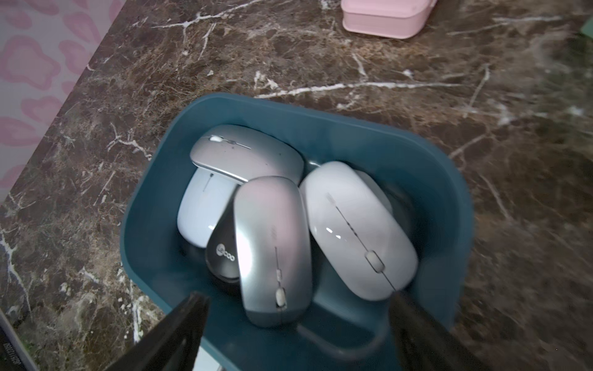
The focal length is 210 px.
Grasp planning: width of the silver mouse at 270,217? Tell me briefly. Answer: Best guess: 5.6 centimeters.
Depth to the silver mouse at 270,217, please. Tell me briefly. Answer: It's 16.0 centimeters away.
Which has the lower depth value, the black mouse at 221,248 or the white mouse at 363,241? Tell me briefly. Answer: The white mouse is nearer the lens.
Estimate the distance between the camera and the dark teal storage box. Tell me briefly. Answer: It's 14.7 centimeters away.
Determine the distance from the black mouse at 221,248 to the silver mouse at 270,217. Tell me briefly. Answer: Approximately 6.2 centimeters.
